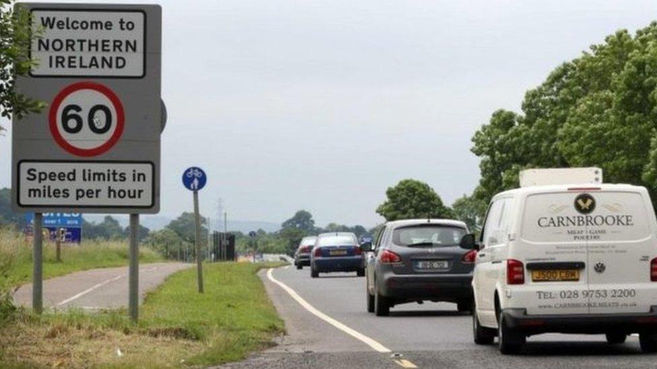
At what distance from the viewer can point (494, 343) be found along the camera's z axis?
2012 cm

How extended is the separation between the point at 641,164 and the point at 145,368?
61177 millimetres

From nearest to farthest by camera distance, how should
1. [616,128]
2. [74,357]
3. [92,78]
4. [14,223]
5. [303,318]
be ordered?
1. [74,357]
2. [92,78]
3. [303,318]
4. [14,223]
5. [616,128]

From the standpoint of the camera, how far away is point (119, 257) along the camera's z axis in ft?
248

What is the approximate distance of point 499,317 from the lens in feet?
60.0

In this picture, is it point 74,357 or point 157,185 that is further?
point 157,185

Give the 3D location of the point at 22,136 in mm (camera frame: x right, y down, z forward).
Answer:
(-3632, -575, 19969)

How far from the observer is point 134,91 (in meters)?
20.0

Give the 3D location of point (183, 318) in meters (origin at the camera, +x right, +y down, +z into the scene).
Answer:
(-2.07, 1.91, 24.03)

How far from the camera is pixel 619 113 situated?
74.9 meters

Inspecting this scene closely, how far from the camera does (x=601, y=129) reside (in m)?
76.2

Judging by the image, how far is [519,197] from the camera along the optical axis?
704 inches

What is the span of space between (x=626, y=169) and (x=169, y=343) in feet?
190

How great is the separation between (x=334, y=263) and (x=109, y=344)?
3700 cm

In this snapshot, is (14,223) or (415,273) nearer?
(415,273)

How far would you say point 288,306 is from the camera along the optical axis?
32.4m

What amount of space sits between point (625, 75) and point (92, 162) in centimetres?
5556

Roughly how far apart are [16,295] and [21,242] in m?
11.1

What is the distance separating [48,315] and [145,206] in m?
1.73

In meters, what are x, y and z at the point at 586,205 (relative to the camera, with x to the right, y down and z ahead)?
(2.73, 0.22, 17.77)

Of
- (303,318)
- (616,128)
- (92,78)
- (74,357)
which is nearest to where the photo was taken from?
(74,357)

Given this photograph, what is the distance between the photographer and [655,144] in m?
68.5

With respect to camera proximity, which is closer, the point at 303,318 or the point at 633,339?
the point at 633,339
